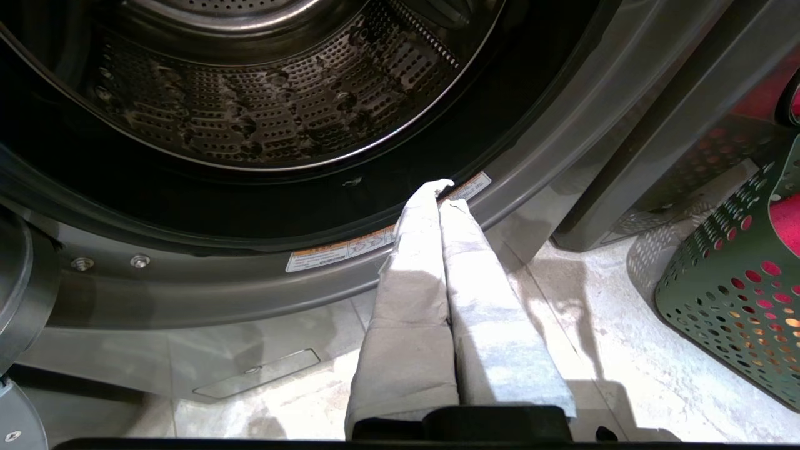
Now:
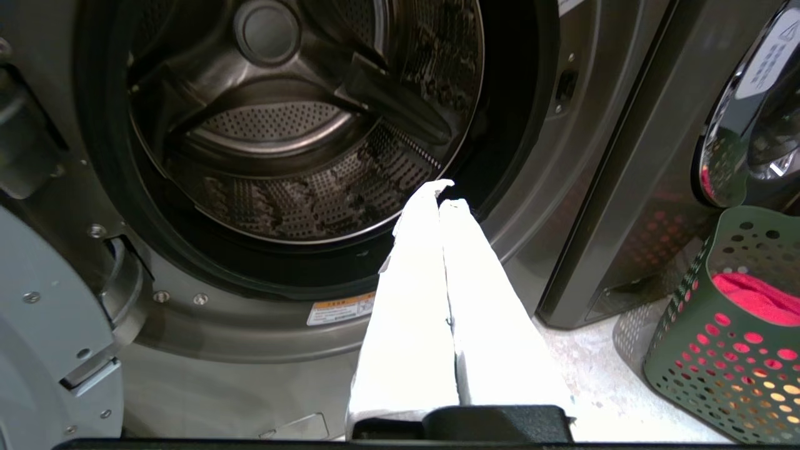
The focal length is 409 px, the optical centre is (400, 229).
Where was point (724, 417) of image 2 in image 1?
[732, 352]
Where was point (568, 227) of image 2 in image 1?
[611, 152]
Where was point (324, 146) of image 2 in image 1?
[307, 23]
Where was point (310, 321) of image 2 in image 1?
[289, 268]
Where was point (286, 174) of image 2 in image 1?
[261, 61]
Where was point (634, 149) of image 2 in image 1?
[724, 53]
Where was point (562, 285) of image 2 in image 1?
[584, 209]
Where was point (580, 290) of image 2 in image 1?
[604, 215]
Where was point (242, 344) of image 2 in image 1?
[206, 303]
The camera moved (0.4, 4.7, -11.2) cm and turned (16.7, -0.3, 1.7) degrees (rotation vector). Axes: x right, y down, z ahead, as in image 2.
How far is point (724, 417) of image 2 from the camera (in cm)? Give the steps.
Match in image 1: (732, 352)
Lens distortion: small
Without the rotation = (732, 352) rotated by (-16.7, 0.3, -1.7) degrees = (790, 488)
Parallax in y = 488 − 417 = 71 px
Pixels from centre = 488 − 229 = 259 px
Depth = (focal length × move down − pixels from centre × move ahead) / parallax = (409 × 4.7 − 259 × (-11.2)) / 71 = (1922.3 − (-2900.8)) / 71 = 4823.1 / 71 = 67.9 cm
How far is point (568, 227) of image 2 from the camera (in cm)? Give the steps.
Match in image 1: (611, 152)
Lens distortion: small
Without the rotation = (611, 152) rotated by (-16.7, 0.3, -1.7) degrees = (610, 266)
Parallax in x = 610 − 568 = 42 px
Pixels from centre = 610 − 400 = 210 px
Depth = (focal length × move right − pixels from centre × move ahead) / parallax = (409 × 0.4 − 210 × (-11.2)) / 42 = (163.6 − (-2352)) / 42 = 2515.6 / 42 = 59.9 cm
